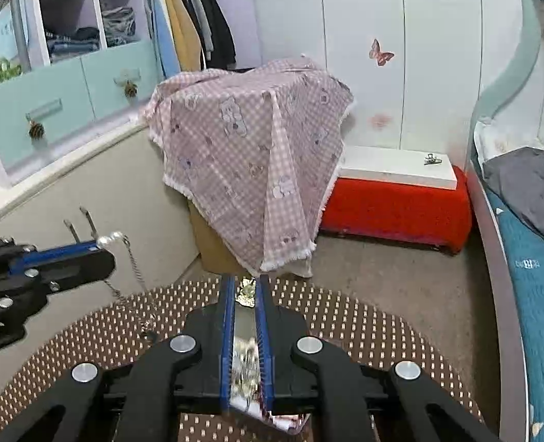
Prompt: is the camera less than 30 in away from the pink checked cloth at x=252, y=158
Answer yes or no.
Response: No

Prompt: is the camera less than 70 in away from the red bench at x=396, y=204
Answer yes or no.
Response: Yes

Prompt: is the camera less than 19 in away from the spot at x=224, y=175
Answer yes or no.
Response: No

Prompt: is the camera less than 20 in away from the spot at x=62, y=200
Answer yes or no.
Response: No

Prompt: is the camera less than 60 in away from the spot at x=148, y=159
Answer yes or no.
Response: Yes

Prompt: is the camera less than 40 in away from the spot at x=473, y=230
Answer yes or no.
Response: No

